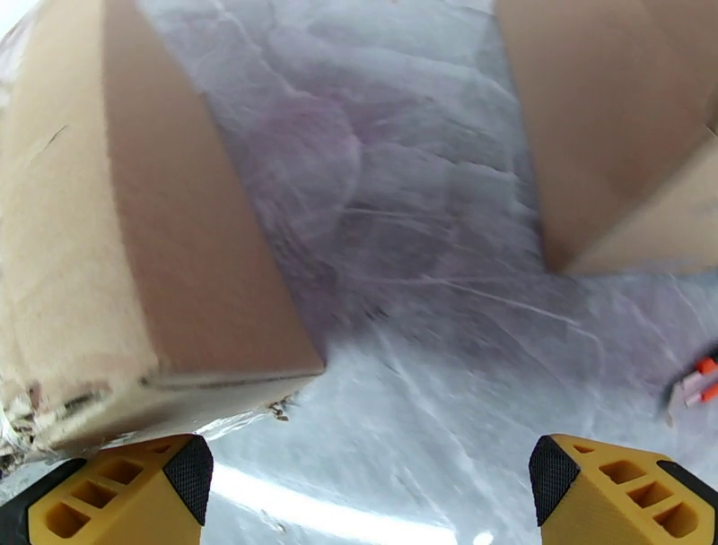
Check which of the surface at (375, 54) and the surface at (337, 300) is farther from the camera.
The surface at (375, 54) is deeper.
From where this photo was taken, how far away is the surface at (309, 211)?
It's about 22.0 cm away.
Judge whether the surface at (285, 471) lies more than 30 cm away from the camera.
nope
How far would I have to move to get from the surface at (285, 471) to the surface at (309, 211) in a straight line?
About 15.3 cm.
